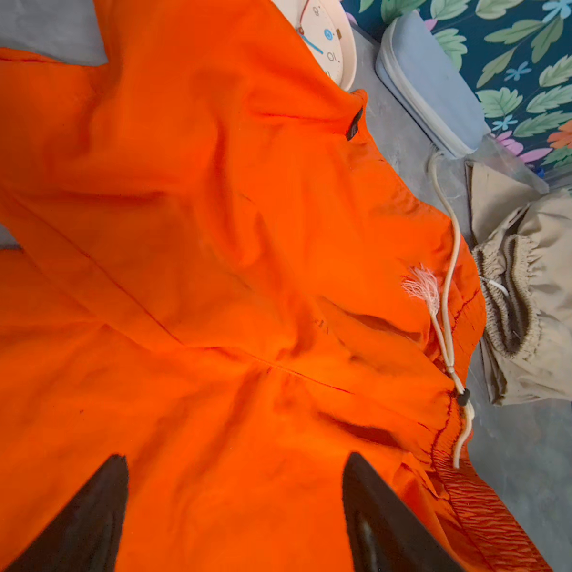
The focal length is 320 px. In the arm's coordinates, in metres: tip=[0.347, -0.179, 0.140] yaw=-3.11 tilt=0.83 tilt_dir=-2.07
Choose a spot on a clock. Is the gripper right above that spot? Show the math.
Clock: pixel (329, 44)
Going straight down, the gripper lands at: (139, 417)
Gap right in the picture ≈ 0.146 m
Gap up in the picture ≈ 0.304 m
Picture right, in the arm's axes = (cos(yaw), sin(yaw)) = (cos(-3.11), sin(-3.11)) = (-1.000, -0.032)
Picture up, in the arm's axes = (-sin(yaw), cos(yaw)) = (0.032, -1.000)
Move = gap right × picture right + gap up × picture up = 0.146 × (-1.000, -0.032) + 0.304 × (0.032, -1.000) = (-0.136, -0.309) m
New position = tip + move = (0.347, -0.179) + (-0.136, -0.309) = (0.211, -0.488) m
Length of the move = √((-0.136)² + (-0.309)²) = 0.338 m
Lined up (within 0.02 m)? 0.338 ≥ 0.02, so no
